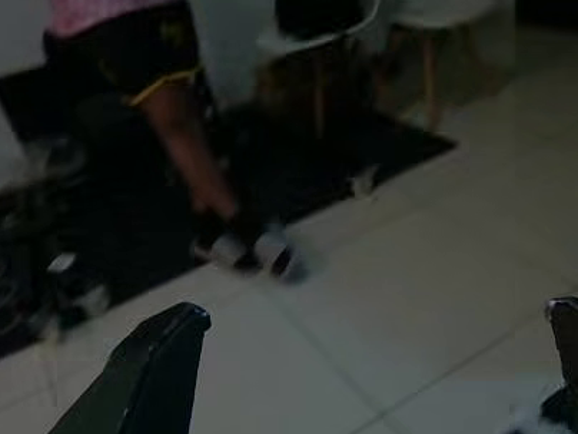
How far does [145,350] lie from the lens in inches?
3.41

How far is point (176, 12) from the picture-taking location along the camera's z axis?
146.4 cm

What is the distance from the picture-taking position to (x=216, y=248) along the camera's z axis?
5.151ft

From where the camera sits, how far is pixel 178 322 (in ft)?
0.316

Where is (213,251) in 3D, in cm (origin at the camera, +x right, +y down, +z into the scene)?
(-19.7, 9.2, 158.3)

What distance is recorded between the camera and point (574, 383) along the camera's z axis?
0.096 meters

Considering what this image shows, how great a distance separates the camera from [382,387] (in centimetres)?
115.8

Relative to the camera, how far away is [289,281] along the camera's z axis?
1.499 metres

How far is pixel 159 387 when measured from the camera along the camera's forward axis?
0.085m

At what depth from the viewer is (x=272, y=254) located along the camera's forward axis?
1.470 m

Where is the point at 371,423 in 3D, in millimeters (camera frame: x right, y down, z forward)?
(156, 392, 1097)
